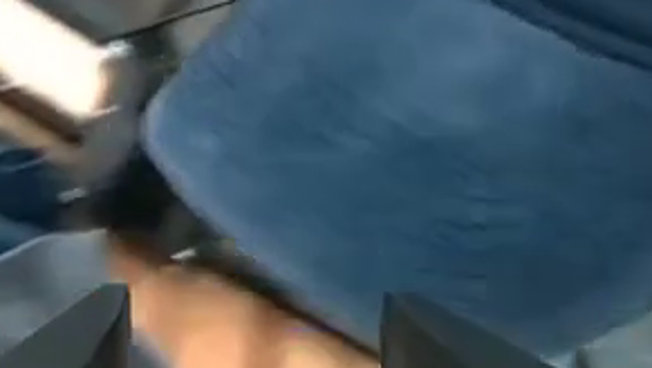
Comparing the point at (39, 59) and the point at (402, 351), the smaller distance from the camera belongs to the point at (402, 351).
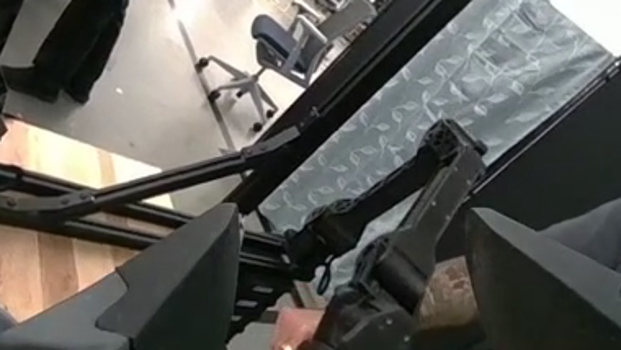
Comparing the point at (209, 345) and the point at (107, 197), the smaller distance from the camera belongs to the point at (209, 345).
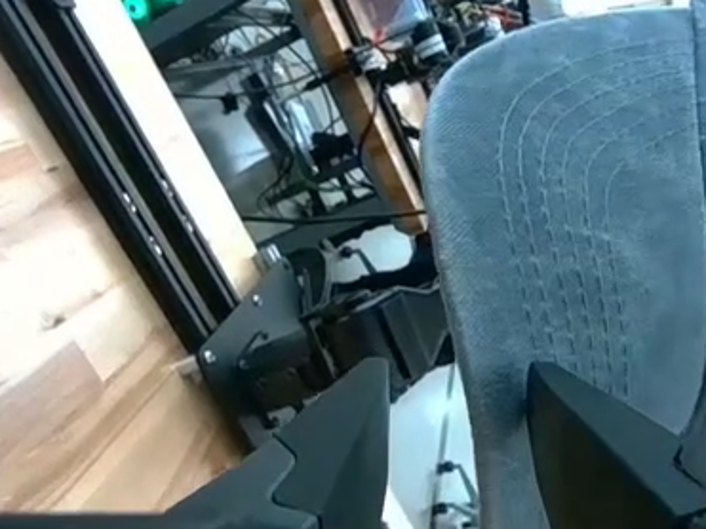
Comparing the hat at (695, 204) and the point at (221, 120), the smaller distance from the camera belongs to the hat at (695, 204).
